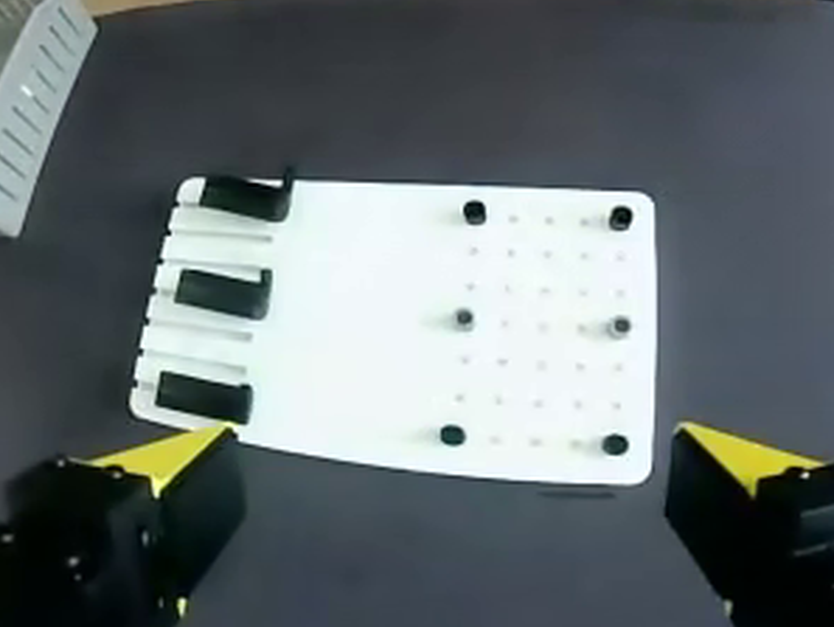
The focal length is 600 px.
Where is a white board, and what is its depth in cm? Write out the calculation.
Pixel: (411, 335)
Edge pixels: (389, 468), (403, 184)
Apparent span = √((403 − 389)² + (468 − 184)²) = 284 px
Physical span ≈ 15.9 cm
Depth = focal length × physical span / apparent span = 600 × 15.9 / 284 = 33.6 cm
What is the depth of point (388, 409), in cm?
29.6
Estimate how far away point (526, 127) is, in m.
0.359
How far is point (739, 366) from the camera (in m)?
0.290
